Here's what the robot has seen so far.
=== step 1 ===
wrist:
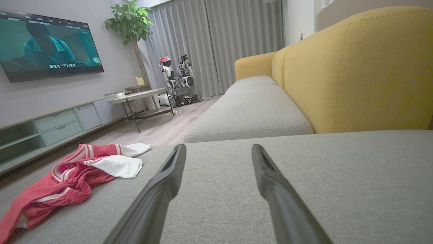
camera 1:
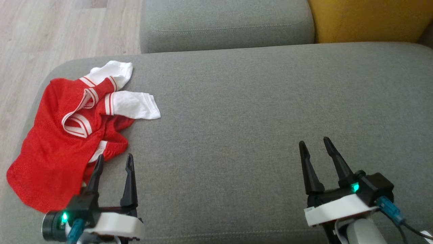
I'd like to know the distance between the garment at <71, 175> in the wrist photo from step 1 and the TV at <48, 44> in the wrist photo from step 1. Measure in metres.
about 2.61m

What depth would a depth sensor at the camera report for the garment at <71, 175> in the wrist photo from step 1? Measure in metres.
about 0.38m

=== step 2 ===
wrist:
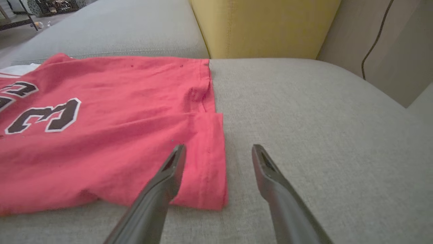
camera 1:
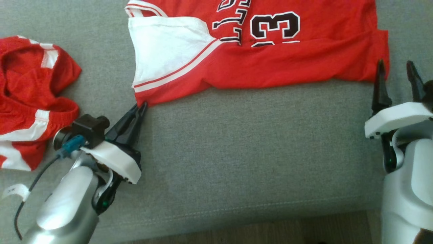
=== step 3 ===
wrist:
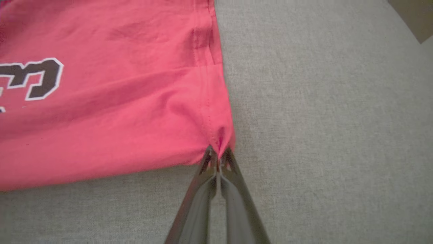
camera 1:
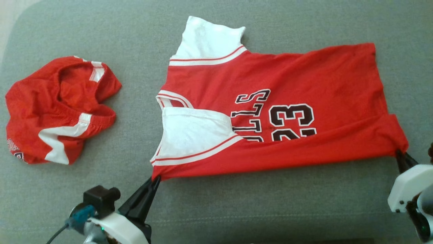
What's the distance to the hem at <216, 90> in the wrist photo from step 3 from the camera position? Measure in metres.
about 0.13m

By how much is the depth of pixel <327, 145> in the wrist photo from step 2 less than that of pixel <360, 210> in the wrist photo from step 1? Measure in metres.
0.04m

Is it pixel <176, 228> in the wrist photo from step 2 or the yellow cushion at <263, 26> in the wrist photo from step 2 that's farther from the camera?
the yellow cushion at <263, 26> in the wrist photo from step 2

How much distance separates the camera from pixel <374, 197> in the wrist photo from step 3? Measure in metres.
about 0.14m

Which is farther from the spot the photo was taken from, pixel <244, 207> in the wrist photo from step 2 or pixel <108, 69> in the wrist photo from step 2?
pixel <108, 69> in the wrist photo from step 2

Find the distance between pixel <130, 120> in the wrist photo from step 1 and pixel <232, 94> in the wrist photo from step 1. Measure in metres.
about 2.14m

